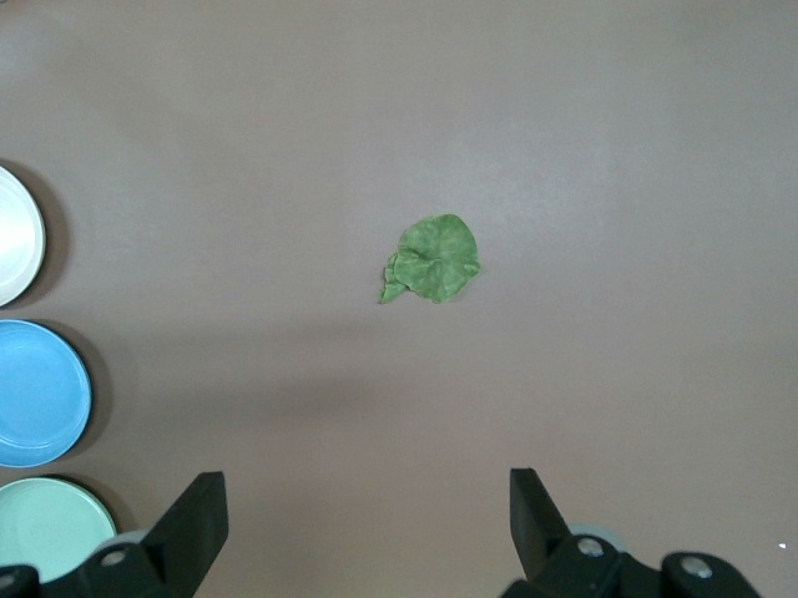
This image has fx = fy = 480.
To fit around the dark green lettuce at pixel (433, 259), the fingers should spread 4 inches.
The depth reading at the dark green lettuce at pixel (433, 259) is 24 inches.
